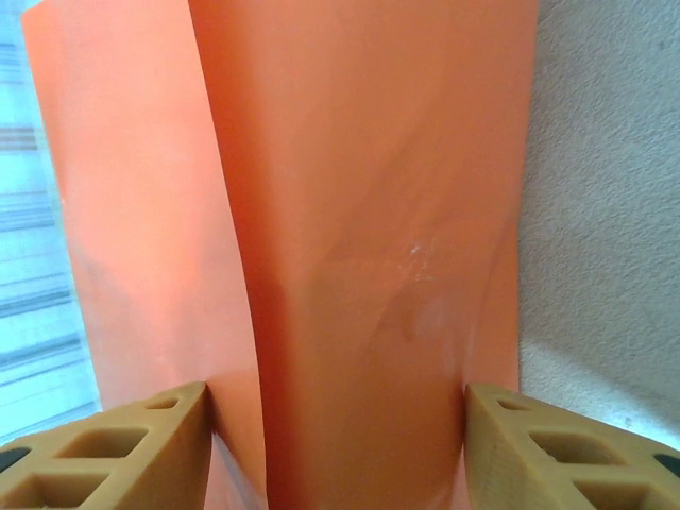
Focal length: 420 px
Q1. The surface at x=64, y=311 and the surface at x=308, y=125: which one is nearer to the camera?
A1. The surface at x=308, y=125.

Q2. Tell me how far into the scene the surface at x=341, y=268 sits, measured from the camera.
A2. Around 8.1 centimeters.

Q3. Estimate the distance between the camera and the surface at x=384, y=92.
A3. Around 8.1 centimeters.

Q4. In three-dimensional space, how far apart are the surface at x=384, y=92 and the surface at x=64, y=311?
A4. Around 68.0 centimeters.

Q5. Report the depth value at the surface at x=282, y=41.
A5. Around 7.5 centimeters.

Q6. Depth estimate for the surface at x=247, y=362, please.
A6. Around 8.2 centimeters.

